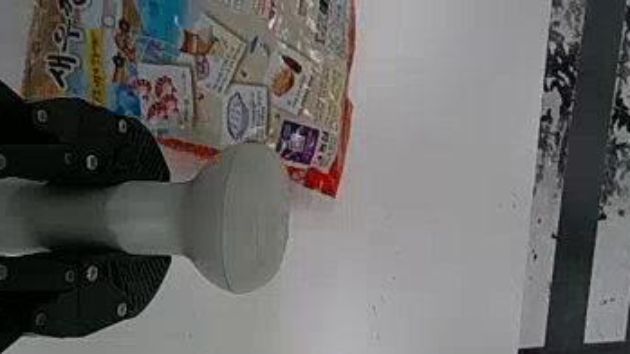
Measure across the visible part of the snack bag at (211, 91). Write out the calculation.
Physical size ≈ 20.3 cm
Edge pixels: (24, 83), (347, 98)
Size in pixels = √((347 − 24)² + (98 − 83)²) = 323 px
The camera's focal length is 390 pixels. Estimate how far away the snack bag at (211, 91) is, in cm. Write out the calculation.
Depth = focal length × physical size / size in pixels = 390 × 20.3 / 323 = 24.5 cm
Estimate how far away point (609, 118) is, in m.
1.91
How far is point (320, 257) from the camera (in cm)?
33.5
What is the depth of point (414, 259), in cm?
38.3
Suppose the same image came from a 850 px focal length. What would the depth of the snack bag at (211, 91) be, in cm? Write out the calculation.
Depth = focal length × physical size / size in pixels = 850 × 20.3 / 323 = 53.4 cm
